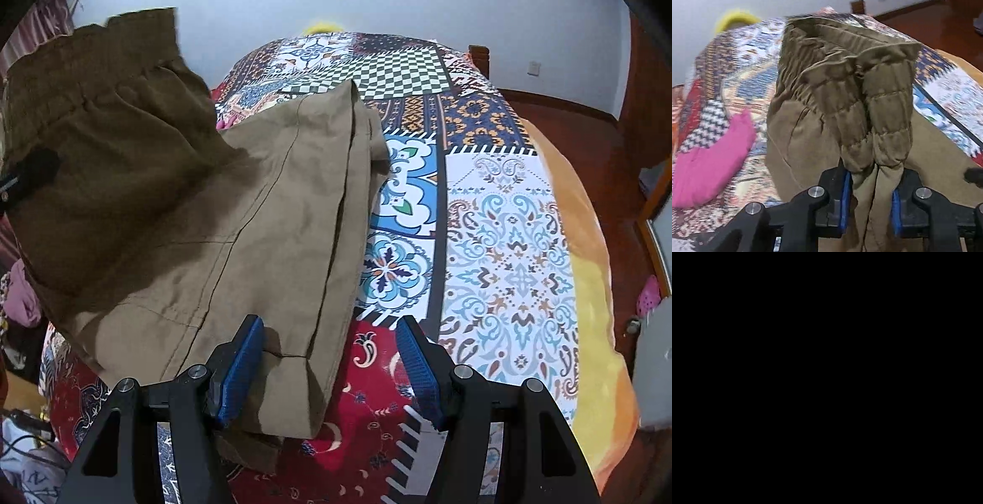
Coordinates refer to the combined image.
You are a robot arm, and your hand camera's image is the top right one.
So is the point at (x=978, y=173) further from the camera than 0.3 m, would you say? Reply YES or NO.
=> NO
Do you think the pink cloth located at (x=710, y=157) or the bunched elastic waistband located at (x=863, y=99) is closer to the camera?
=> bunched elastic waistband
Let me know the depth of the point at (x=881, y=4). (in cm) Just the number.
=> 162.6
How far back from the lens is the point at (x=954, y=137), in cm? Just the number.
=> 27.8
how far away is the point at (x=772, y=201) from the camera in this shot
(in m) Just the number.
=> 0.261
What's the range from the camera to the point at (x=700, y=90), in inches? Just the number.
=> 21.8
